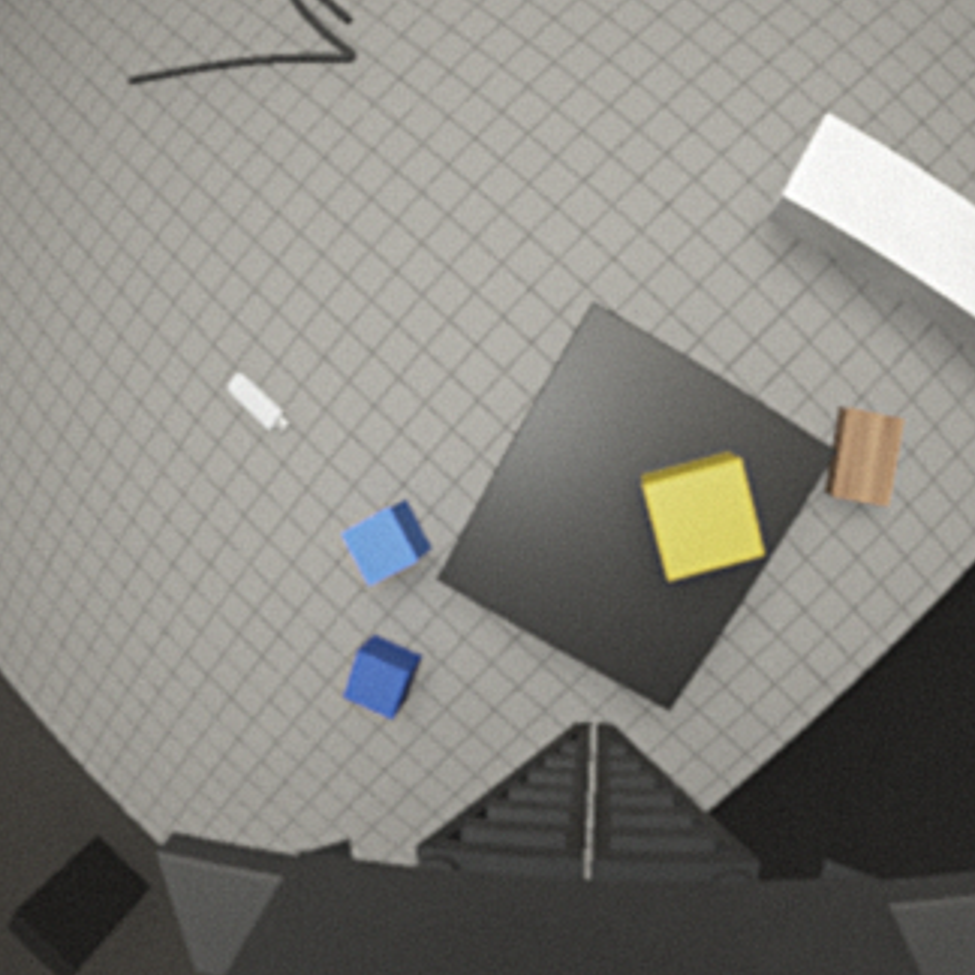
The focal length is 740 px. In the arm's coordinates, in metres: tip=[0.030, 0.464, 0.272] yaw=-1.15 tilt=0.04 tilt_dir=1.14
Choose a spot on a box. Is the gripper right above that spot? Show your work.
Box: pixel (591, 513)
Where the gripper would land: (615, 537)
Error right in the image ≈ -0.012 m
Error up in the image ≈ 0.012 m
Image right, in the arm's axes = (cos(yaw), sin(yaw)) = (cos(-1.15), sin(-1.15)) = (0.408, -0.913)
Image up, in the arm's axes = (-sin(yaw), cos(yaw)) = (0.913, 0.408)
Move = error right × image right + error up × image up = -0.012 × (0.408, -0.913) + 0.012 × (0.913, 0.408) = (0.006, 0.016) m
New position = tip + move = (0.030, 0.464) + (0.006, 0.016) = (0.036, 0.480) m
Length of the move = √(0.006² + 0.016²) = 0.017 m
Lined up (within 0.02 m)? 0.017 < 0.02, so yes
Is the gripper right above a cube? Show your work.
Cube: pixel (702, 516)
Where the gripper would land: (615, 537)
Error right in the image ≈ 0.037 m
Error up in the image ≈ 0.020 m
Image right, in the arm's axes = (cos(yaw), sin(yaw)) = (cos(-1.15), sin(-1.15)) = (0.408, -0.913)
Image up, in the arm's axes = (-sin(yaw), cos(yaw)) = (0.913, 0.408)
Move = error right × image right + error up × image up = 0.037 × (0.408, -0.913) + 0.020 × (0.913, 0.408) = (0.033, -0.026) m
New position = tip + move = (0.030, 0.464) + (0.033, -0.026) = (0.063, 0.438) m
Length of the move = √(0.033² + (-0.026)²) = 0.042 m
Lined up (within 0.02 m)? 0.042 ≥ 0.02, so no
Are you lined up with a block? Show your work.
Block: pixel (865, 455)
Where the gripper would land: (615, 537)
Error right in the image ≈ 0.125 m
Error up in the image ≈ 0.047 m
Image right, in the arm's axes = (cos(yaw), sin(yaw)) = (cos(-1.15), sin(-1.15)) = (0.408, -0.913)
Image up, in the arm's axes = (-sin(yaw), cos(yaw)) = (0.913, 0.408)
Move = error right × image right + error up × image up = 0.125 × (0.408, -0.913) + 0.047 × (0.913, 0.408) = (0.094, -0.095) m
New position = tip + move = (0.030, 0.464) + (0.094, -0.095) = (0.124, 0.369) m
Length of the move = √(0.094² + (-0.095)²) = 0.134 m
Lined up (within 0.02 m)? 0.134 ≥ 0.02, so no
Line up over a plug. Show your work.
Plug: pixel (257, 404)
Where the gripper would land: (615, 537)
Error right in the image ≈ -0.202 m
Error up in the image ≈ 0.062 m
Image right, in the arm's axes = (cos(yaw), sin(yaw)) = (cos(-1.15), sin(-1.15)) = (0.408, -0.913)
Image up, in the arm's axes = (-sin(yaw), cos(yaw)) = (0.913, 0.408)
Move = error right × image right + error up × image up = -0.202 × (0.408, -0.913) + 0.062 × (0.913, 0.408) = (-0.026, 0.210) m
New position = tip + move = (0.030, 0.464) + (-0.026, 0.210) = (0.004, 0.674) m
Length of the move = √((-0.026)² + 0.210²) = 0.212 m
Lined up already (within 0.02 m)? 0.212 ≥ 0.02, so no
